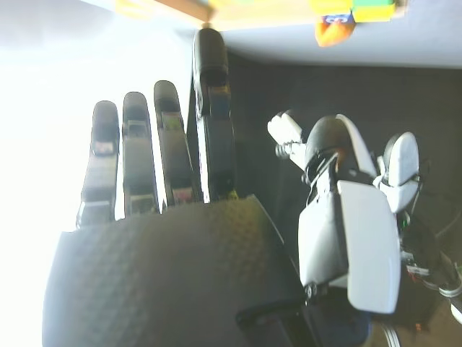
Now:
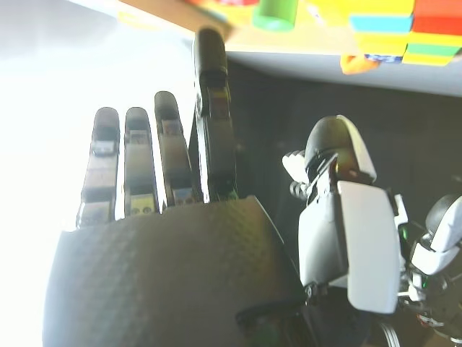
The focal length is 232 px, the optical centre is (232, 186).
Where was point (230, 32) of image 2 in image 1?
[213, 12]
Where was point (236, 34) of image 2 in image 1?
[218, 13]
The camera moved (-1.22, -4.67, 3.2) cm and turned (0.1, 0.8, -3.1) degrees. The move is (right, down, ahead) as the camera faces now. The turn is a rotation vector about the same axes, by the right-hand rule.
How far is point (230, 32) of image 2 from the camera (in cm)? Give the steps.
Same point in image 1: (213, 12)
Lens distortion: too large to triangulate
Depth by eye: about 24.1 cm
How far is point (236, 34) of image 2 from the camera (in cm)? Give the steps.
Same point in image 1: (218, 13)
Lens distortion: too large to triangulate
Depth by eye: about 23.9 cm
